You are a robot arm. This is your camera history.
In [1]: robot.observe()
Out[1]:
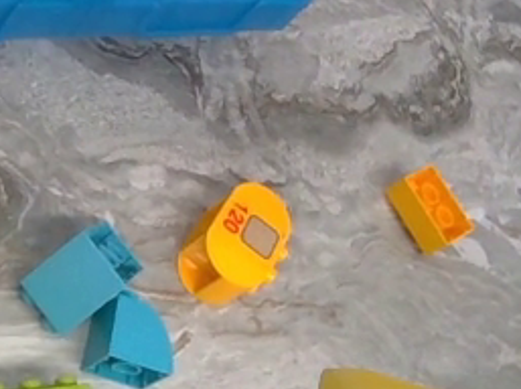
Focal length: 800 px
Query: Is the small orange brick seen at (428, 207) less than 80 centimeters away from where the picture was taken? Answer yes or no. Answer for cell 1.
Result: Yes
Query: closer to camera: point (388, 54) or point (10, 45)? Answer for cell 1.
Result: Point (10, 45)
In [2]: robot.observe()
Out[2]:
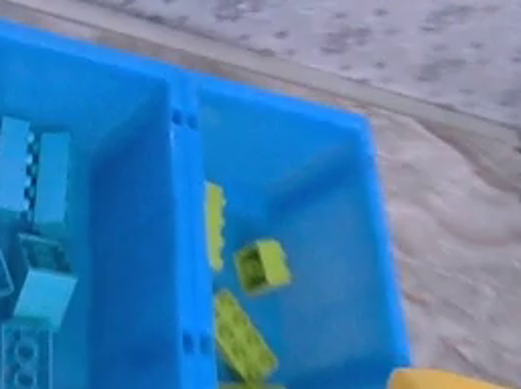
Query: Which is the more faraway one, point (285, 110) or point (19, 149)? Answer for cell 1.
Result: Point (285, 110)
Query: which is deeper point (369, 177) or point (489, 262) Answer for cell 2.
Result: Point (489, 262)
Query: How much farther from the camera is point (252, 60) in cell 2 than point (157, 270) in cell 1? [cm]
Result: 31.2 centimeters
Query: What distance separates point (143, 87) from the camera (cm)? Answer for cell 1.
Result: Around 45.6 centimeters
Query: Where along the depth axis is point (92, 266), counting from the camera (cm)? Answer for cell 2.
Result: Around 52.9 centimeters
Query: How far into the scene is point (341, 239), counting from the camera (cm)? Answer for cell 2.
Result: Around 56.5 centimeters
